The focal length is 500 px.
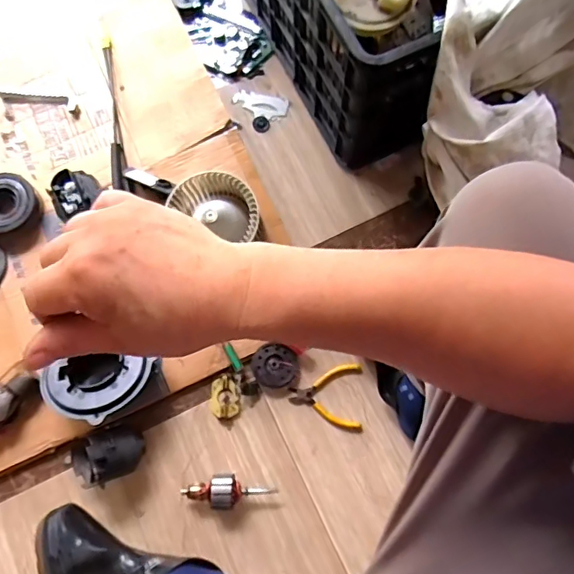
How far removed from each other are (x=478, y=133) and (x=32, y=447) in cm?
77.2

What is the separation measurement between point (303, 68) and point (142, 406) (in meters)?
0.593

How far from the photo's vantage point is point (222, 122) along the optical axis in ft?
2.757

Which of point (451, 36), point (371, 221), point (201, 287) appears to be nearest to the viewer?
point (201, 287)

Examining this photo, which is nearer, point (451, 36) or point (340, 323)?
point (340, 323)

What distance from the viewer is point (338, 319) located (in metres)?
0.260

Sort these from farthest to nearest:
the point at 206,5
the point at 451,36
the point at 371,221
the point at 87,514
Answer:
the point at 206,5 > the point at 371,221 > the point at 87,514 > the point at 451,36

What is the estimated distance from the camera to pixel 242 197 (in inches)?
30.04

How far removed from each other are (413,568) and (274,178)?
25.04 inches

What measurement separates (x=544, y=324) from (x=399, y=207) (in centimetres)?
62.7

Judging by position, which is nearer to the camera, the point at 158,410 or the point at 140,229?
the point at 140,229

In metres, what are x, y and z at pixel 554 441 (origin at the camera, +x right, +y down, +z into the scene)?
(0.184, 0.106, 0.343)

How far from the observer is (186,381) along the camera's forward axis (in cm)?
77.9

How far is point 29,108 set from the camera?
0.902m

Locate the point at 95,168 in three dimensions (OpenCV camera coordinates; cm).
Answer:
(-32.7, -20.2, 85.5)

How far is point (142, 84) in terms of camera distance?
88.3 cm

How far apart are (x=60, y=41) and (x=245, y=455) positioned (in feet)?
2.648

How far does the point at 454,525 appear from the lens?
0.389m

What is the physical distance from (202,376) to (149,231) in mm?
551

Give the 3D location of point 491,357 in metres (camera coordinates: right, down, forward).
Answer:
(0.107, 0.037, 0.263)

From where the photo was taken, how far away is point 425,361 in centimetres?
27.8

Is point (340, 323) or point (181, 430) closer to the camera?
point (340, 323)

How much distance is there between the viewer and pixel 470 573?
0.383m
